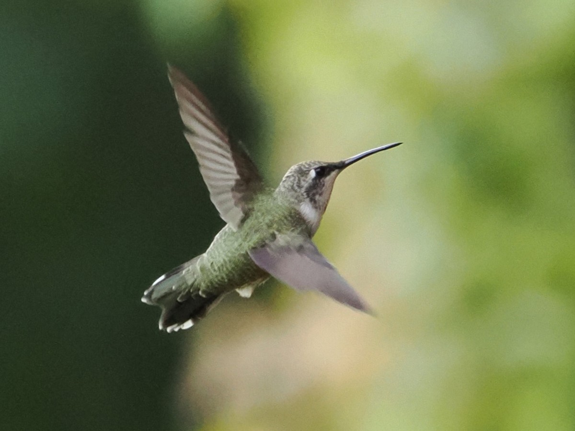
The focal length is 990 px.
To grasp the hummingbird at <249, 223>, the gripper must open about 3.3 in.
